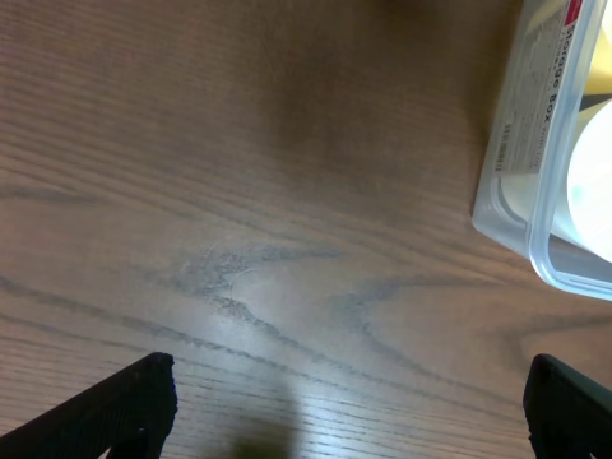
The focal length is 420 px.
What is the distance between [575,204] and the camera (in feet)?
0.546

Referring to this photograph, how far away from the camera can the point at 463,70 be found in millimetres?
244

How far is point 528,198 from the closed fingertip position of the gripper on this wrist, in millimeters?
115

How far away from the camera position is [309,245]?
0.844 ft

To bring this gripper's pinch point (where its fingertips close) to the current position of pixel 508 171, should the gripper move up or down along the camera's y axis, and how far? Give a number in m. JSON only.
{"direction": "up", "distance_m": 0.063}

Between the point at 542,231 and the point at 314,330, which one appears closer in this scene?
the point at 542,231

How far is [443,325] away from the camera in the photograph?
26.5 centimetres

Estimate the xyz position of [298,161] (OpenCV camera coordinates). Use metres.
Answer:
(-0.004, -0.041, 0.251)

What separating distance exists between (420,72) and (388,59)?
0.021 meters

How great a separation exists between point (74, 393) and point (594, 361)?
34.5 centimetres

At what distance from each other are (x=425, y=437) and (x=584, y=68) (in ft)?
0.797

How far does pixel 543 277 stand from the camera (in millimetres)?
158

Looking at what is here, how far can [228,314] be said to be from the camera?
0.862 feet

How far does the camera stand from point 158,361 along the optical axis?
93 millimetres

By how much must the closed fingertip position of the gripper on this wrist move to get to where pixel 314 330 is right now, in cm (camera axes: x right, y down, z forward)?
(-0.2, 3.0, 17.0)

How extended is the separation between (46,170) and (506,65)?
27.7 cm

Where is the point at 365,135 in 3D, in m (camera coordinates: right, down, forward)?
(0.036, -0.056, 0.249)

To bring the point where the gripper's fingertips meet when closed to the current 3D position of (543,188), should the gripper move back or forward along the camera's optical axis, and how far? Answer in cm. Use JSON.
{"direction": "forward", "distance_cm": 5.5}

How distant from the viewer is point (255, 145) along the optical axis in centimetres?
24.9

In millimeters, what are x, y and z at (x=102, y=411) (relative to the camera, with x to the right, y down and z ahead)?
(-34, 30, 72)

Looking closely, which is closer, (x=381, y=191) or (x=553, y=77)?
(x=553, y=77)

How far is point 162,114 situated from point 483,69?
19.2 cm

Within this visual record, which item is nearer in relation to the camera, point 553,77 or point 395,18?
point 553,77

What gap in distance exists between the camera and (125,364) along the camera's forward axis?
267 millimetres

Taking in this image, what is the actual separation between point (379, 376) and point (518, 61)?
20.7 centimetres
